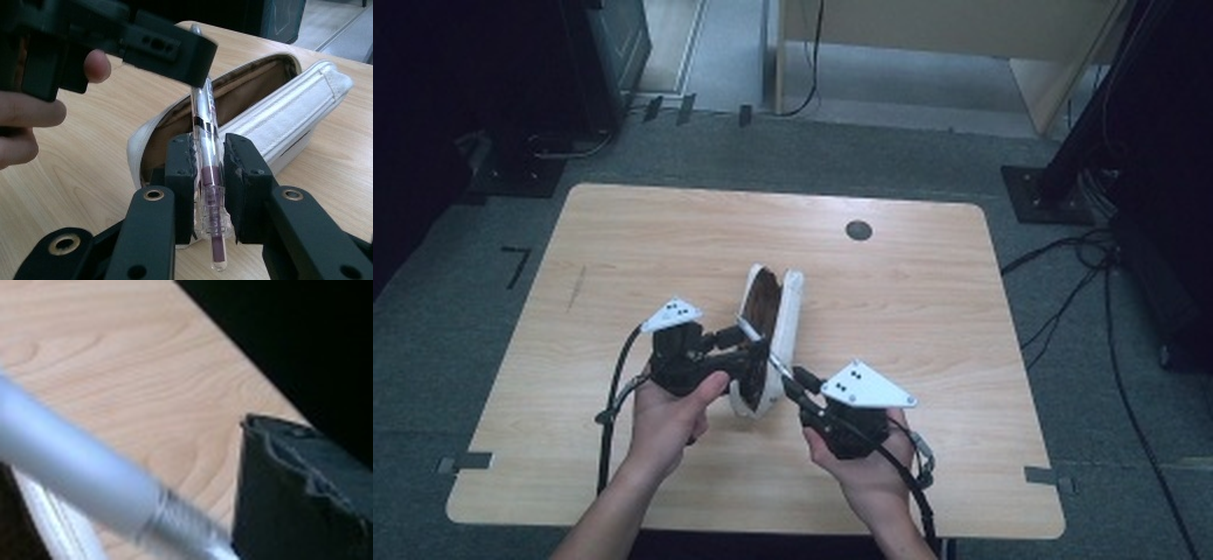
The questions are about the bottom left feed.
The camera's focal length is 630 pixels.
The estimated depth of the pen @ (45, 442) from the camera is 103 mm.
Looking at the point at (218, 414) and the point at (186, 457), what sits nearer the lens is the point at (186, 457).
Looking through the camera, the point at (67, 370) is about 386 mm away.
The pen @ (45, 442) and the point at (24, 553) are 72 mm apart.
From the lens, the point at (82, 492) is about 106 mm away.
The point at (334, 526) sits 86 mm from the camera.
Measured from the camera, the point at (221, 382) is 499 mm away.
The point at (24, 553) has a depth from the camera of 165 mm.
